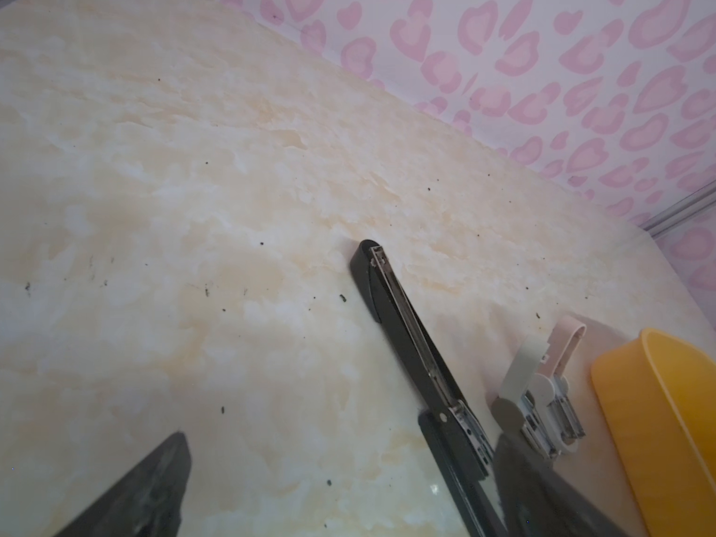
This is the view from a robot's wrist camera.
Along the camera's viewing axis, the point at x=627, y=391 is 33.1 centimeters out.
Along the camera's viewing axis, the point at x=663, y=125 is 62.4 centimeters out.
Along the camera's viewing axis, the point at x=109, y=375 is 16.6 centimeters out.
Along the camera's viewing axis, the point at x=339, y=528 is 18.3 centimeters out.
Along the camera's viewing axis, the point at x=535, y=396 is 30.9 centimeters out.
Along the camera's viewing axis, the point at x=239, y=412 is 18.8 centimeters out.
